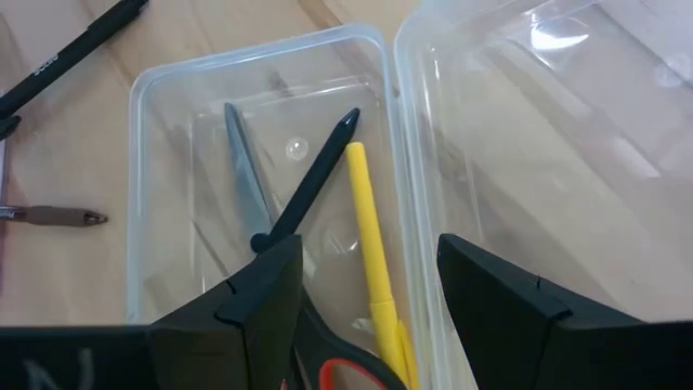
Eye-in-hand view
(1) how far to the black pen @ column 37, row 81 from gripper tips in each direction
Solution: left: 201 millimetres, up: 45 millimetres and forward: 130 millimetres
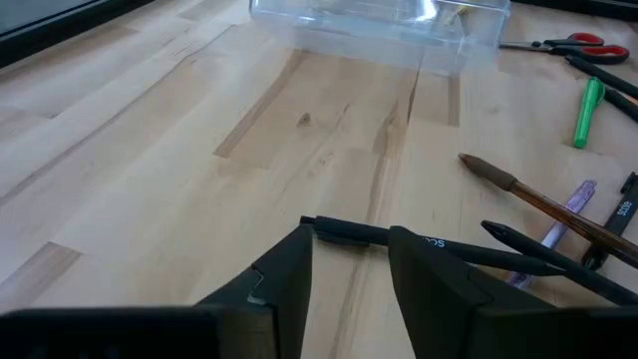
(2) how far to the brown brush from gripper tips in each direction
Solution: right: 157 millimetres, down: 40 millimetres and forward: 59 millimetres
